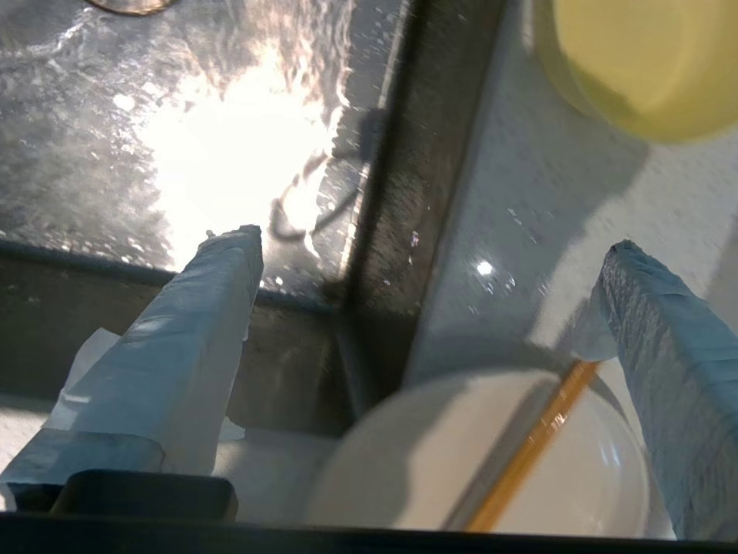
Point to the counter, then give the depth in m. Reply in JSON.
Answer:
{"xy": [567, 208], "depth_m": 0.274}

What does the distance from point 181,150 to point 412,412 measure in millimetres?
320

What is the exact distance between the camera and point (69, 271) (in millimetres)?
433

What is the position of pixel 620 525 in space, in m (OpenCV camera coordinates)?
(0.160, 0.158, 0.309)

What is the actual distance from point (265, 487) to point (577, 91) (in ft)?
0.895

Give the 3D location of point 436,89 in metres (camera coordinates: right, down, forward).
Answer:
(0.044, -0.123, 0.325)

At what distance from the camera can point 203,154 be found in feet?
1.476

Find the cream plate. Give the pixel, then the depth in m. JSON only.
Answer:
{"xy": [413, 462], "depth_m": 0.291}

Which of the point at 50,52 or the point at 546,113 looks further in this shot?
the point at 50,52

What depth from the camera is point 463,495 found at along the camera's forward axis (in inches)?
11.72

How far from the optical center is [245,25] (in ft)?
1.427

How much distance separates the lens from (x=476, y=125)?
0.855ft

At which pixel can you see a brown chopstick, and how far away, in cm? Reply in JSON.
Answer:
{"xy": [536, 443], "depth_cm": 27.8}

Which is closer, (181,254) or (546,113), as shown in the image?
(546,113)

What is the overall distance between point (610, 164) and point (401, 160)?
0.150m

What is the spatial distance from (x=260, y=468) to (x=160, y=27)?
14.56 inches

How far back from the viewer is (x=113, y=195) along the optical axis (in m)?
0.445

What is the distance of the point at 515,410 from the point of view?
0.279 meters

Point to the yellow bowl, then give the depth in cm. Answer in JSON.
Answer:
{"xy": [676, 62], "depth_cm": 27.1}

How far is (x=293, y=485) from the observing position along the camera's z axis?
0.294 metres
